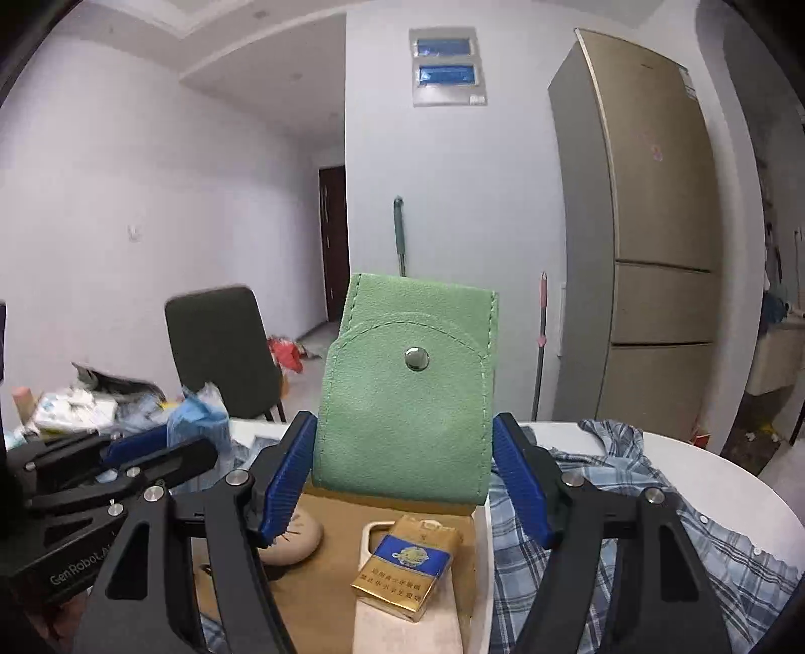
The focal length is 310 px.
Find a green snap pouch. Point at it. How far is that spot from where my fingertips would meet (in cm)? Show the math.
Where the fingertips would meet: at (403, 421), depth ≈ 12.9 cm
Green snap pouch: at (409, 373), depth ≈ 12.1 cm
Forward = object depth − fingertip depth = 12.1 − 12.9 = -0.8 cm
Right of the fingertips ≈ 0.2 cm
Down from the fingertips ≈ -2.2 cm
Distance = √(forward² + right² + down²) = √((-0.8)² + 0.2² + (-2.2)²) = 2.3 cm
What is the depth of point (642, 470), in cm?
20.8
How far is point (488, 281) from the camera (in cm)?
125.4
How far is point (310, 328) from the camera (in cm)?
373.5
